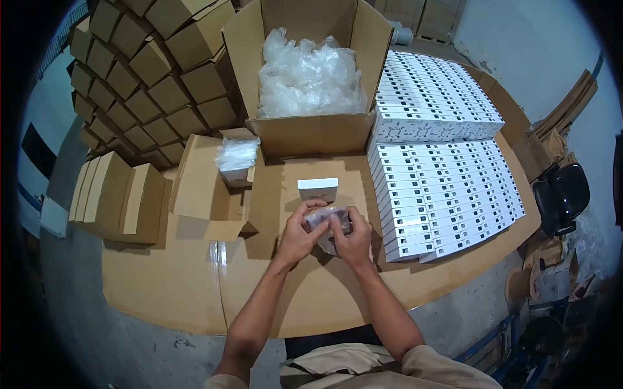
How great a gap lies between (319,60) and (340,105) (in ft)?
0.445

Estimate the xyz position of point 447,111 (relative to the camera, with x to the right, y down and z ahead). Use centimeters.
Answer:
(33.4, -19.2, 44.6)

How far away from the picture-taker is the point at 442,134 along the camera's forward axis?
47.7 cm

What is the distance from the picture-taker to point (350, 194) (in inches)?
19.46

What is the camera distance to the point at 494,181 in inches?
17.46

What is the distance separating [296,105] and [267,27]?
0.883ft

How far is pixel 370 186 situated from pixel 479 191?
31.8cm

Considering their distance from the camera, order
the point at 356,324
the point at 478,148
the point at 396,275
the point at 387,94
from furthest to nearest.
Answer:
1. the point at 478,148
2. the point at 387,94
3. the point at 396,275
4. the point at 356,324

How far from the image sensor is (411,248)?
0.361 meters

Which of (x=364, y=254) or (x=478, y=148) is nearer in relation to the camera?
(x=364, y=254)

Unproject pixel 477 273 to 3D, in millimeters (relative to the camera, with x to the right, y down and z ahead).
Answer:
(450, 270, 409)

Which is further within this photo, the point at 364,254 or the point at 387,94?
the point at 387,94

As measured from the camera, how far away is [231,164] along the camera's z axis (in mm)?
400

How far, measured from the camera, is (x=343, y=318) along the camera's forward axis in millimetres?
350

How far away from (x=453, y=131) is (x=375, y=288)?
1.511 feet

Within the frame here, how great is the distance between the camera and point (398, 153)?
0.469 meters

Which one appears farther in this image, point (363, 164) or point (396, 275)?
point (363, 164)

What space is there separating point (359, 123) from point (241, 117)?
0.918 feet

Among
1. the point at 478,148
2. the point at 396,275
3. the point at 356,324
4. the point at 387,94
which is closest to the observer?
the point at 356,324

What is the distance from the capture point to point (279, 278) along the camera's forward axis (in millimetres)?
336

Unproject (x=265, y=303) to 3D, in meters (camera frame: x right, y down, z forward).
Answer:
(-0.113, 0.233, 0.315)

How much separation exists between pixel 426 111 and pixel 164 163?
0.730 metres

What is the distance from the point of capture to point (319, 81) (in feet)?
1.575
